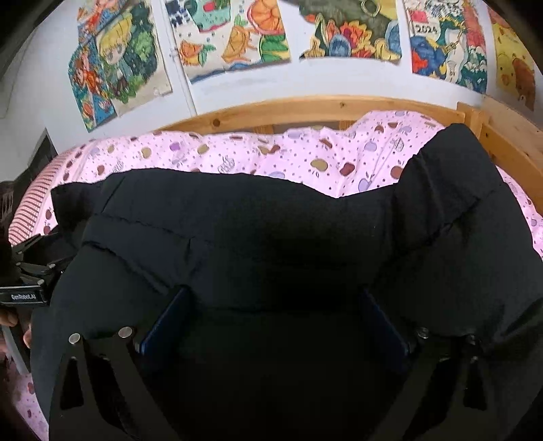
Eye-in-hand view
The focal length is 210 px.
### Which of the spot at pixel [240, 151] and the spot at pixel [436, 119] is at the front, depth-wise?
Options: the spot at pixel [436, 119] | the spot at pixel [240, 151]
the spot at pixel [240, 151]

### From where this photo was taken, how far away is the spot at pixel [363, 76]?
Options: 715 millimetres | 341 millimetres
341 millimetres

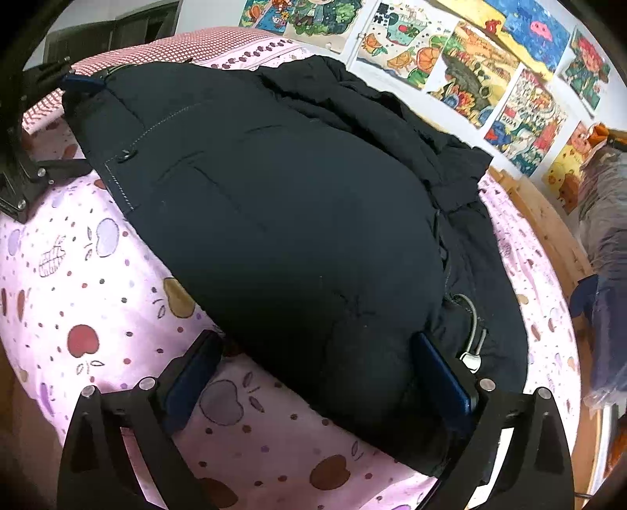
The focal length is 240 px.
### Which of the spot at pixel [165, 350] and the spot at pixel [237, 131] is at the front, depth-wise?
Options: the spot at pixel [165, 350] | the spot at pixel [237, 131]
the spot at pixel [165, 350]

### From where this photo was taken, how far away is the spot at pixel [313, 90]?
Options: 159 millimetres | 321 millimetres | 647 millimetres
321 millimetres

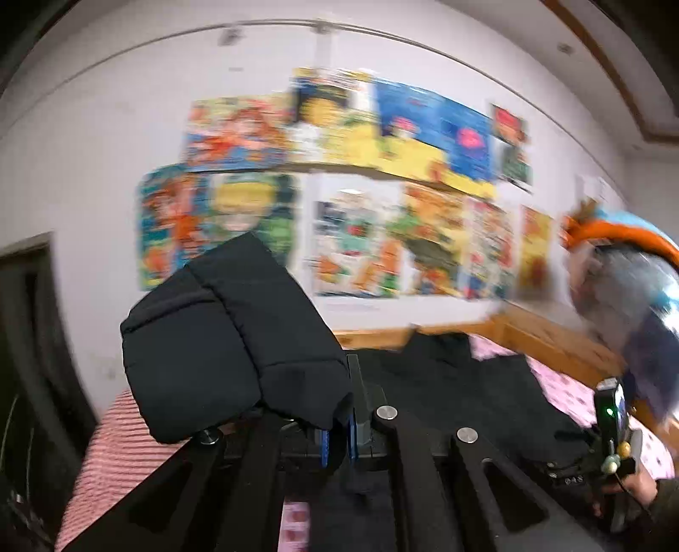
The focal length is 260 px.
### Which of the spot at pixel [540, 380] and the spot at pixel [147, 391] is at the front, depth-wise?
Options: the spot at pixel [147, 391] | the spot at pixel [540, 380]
the spot at pixel [147, 391]

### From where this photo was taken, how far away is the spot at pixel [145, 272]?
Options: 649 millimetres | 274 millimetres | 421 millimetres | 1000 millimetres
649 millimetres

